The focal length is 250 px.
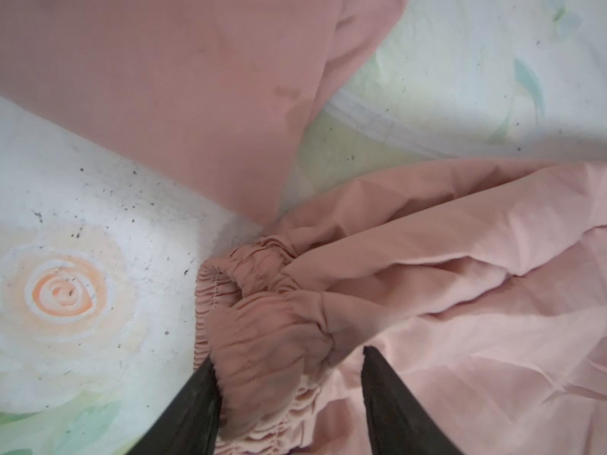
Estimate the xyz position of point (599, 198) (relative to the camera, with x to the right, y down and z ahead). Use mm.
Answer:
(175, -16, 157)

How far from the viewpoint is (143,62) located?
0.101 metres

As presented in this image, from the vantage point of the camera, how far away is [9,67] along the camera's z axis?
91 mm

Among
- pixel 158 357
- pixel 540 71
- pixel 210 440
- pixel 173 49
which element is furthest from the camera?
pixel 540 71

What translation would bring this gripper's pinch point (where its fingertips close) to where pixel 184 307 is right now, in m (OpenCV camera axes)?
(-0.067, -0.004, 0.055)

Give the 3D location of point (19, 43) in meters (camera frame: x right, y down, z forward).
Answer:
(-0.105, -0.064, 0.089)

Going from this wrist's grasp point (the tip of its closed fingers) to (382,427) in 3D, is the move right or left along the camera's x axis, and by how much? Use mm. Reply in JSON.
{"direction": "right", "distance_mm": 28}

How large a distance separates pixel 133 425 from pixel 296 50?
21.4cm

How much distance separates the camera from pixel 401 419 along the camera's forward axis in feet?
0.216

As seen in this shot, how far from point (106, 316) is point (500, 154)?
296 millimetres

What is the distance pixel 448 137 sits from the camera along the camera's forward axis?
0.193 meters

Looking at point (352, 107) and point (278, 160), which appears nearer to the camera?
point (278, 160)

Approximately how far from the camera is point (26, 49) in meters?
0.090

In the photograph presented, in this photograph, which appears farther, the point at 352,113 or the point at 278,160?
the point at 352,113

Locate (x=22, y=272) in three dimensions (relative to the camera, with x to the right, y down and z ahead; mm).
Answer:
(-141, 21, 124)

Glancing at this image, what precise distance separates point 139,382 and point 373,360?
0.140 m

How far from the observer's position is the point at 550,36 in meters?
0.212

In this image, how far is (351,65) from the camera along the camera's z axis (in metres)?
0.155

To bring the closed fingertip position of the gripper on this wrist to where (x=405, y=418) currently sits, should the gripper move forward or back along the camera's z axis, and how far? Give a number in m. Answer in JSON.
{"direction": "back", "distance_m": 0.030}

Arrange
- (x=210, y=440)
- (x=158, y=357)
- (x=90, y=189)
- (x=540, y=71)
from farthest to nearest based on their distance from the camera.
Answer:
(x=540, y=71)
(x=158, y=357)
(x=90, y=189)
(x=210, y=440)

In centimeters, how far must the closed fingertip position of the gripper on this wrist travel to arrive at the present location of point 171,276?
9.1

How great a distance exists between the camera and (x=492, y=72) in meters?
0.198

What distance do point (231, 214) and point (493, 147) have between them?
0.210 meters

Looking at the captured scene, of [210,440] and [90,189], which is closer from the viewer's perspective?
[210,440]

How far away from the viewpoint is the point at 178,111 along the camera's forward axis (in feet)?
0.355

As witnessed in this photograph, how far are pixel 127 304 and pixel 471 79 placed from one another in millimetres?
271

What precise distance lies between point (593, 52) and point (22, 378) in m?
0.468
